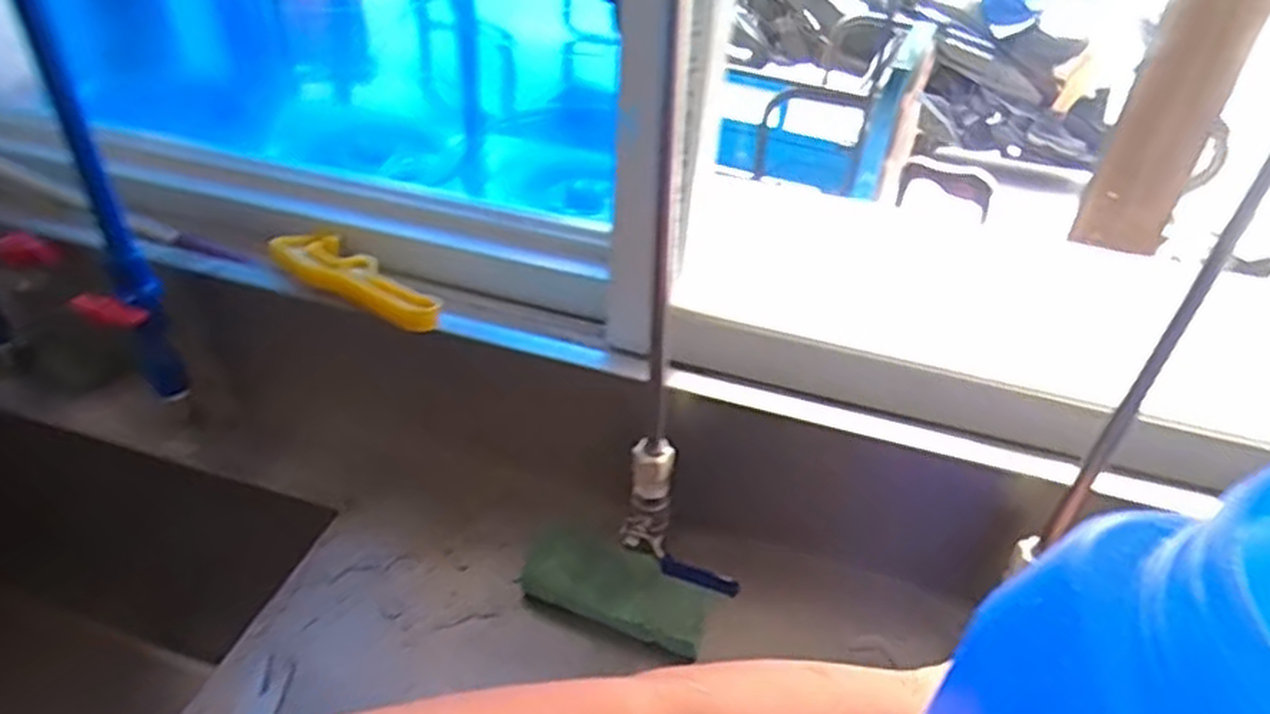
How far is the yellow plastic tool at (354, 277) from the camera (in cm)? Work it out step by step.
Opposite edges: (271, 239), (440, 315)
Actual size across the line of sight ≈ 15.7 cm
Apparent size = √((440 − 271)² + (315 − 239)²) = 185 px
Focal length ≈ 840 px
Depth = focal length × actual size ÷ apparent size = 840 × 15.7 ÷ 185 = 71.3 cm
